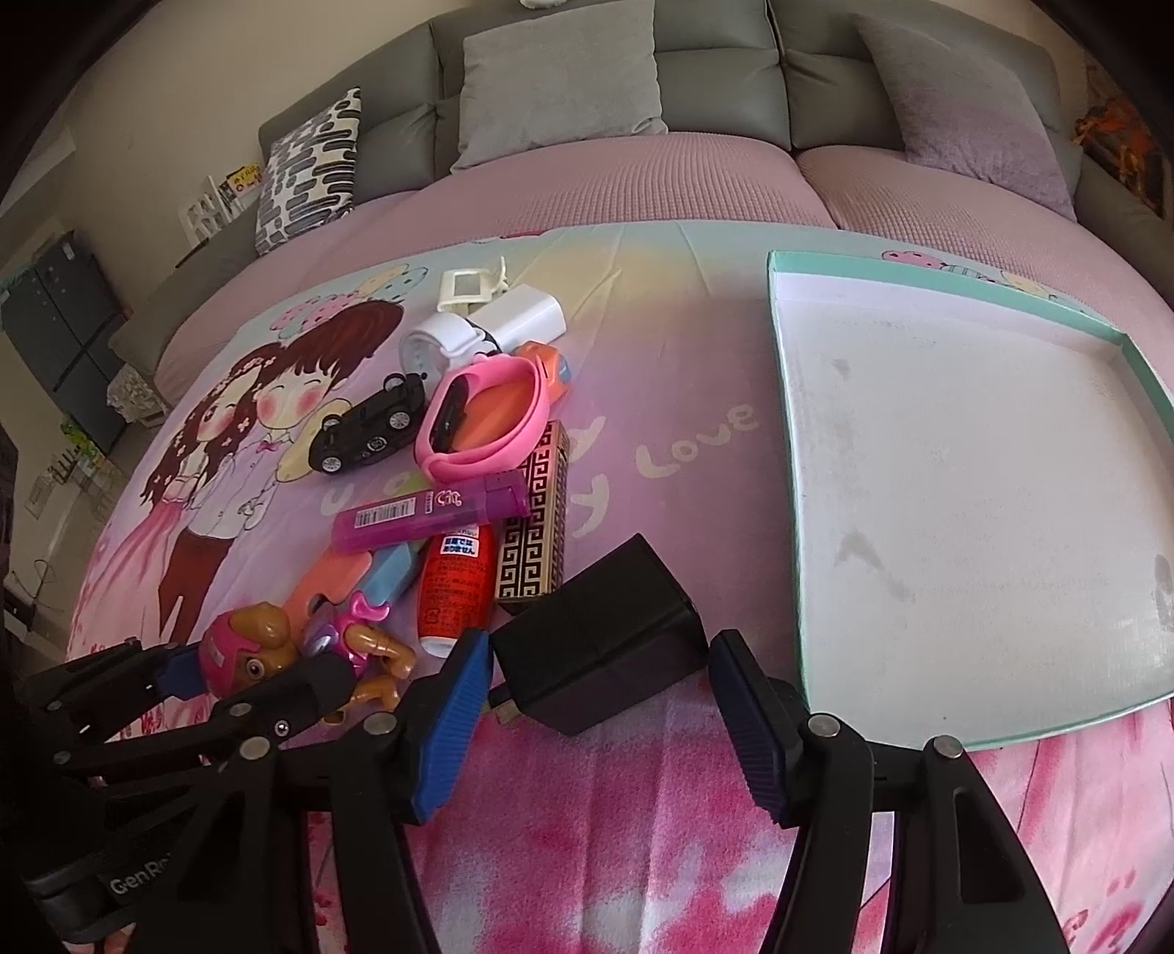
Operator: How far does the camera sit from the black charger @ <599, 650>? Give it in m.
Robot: Close to 0.104 meters.
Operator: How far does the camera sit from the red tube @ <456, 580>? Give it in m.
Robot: Close to 0.152 meters.
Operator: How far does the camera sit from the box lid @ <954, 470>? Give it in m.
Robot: Close to 0.142 meters.
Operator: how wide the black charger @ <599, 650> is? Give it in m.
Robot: About 0.050 meters, judging by the image.
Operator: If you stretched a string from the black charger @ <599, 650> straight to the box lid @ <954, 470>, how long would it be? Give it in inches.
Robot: Roughly 6.3 inches.
